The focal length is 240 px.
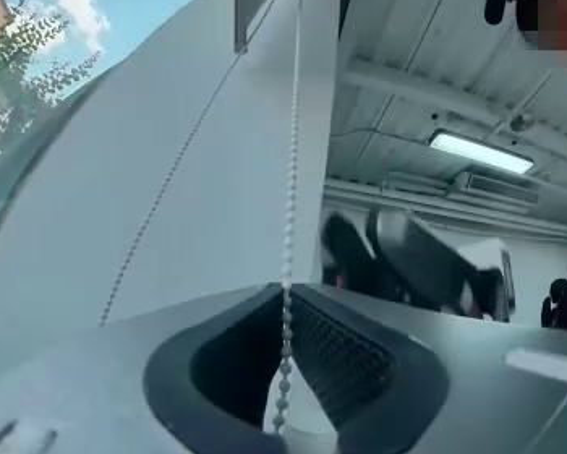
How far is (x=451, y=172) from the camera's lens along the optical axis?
93.86 inches

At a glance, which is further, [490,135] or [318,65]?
[490,135]

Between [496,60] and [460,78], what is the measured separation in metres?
0.302

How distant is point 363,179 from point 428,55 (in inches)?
65.40

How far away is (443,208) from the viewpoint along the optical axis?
253.2 centimetres

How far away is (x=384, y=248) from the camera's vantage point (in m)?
0.124

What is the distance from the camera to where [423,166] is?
2390 mm

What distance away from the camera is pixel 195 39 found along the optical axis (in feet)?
1.112

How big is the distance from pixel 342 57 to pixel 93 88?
150.0cm

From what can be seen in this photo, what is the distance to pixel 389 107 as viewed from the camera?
70.79 inches

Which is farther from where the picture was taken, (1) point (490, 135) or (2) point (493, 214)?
(2) point (493, 214)

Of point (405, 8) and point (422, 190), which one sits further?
point (422, 190)

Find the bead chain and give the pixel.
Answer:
[290, 229]

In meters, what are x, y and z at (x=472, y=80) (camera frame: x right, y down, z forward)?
(1.455, -1.021, 1.352)

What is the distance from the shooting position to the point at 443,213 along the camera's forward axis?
102.32 inches

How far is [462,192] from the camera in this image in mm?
2378

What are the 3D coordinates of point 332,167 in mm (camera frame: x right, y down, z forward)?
(578, -672, 2741)

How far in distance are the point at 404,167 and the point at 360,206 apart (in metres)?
0.685
